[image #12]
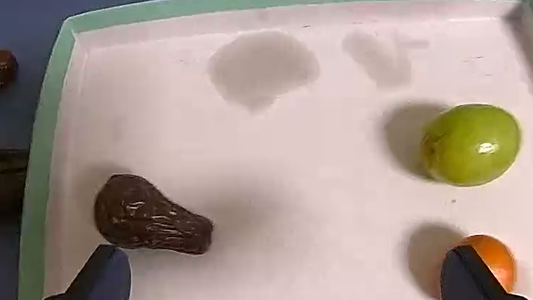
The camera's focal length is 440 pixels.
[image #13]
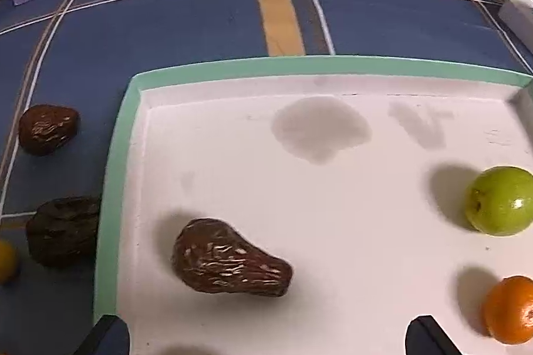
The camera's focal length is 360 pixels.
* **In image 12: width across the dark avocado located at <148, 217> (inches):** 1.1
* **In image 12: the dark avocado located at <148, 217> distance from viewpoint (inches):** 7.1
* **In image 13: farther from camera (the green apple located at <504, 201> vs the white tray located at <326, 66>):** white tray
